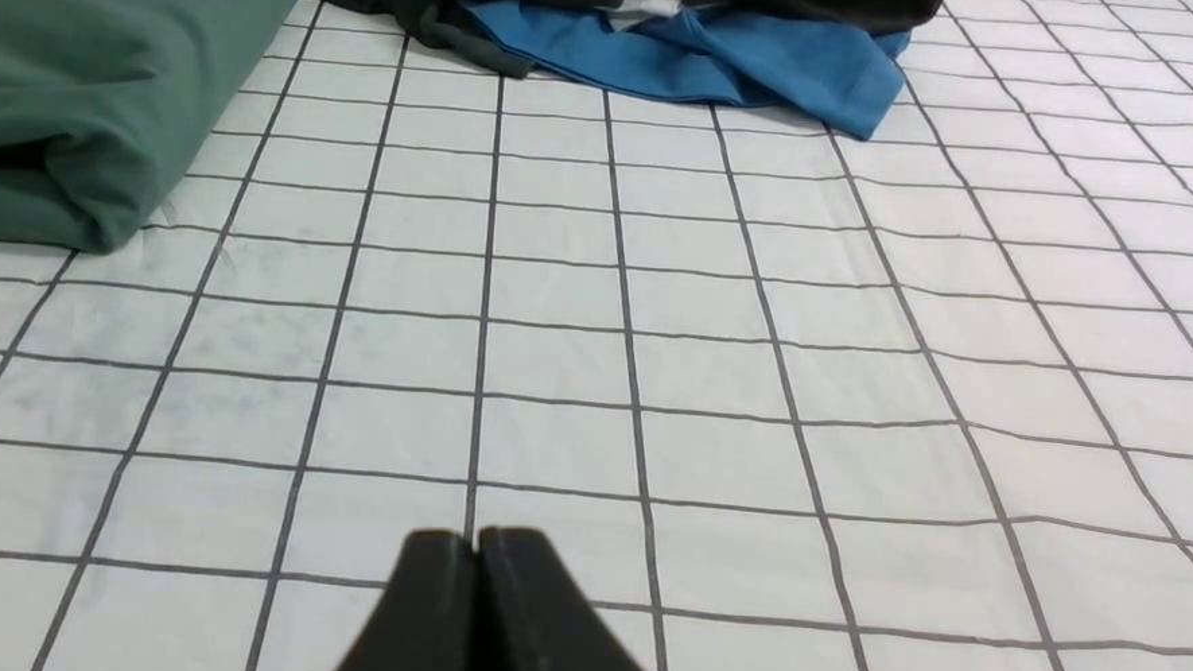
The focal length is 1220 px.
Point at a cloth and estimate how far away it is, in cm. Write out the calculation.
Position in the image: (725, 58)
Endpoints: (481, 23), (900, 88)
Size in pixels = √((900 - 481)² + (88 - 23)²) = 424 px
True size ≈ 19.5 cm
Depth = focal length × true size / size in pixels = 1220 × 19.5 / 424 = 56.1 cm
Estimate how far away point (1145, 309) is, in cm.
42.8
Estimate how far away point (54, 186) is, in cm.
42.7
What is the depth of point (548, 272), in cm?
43.0
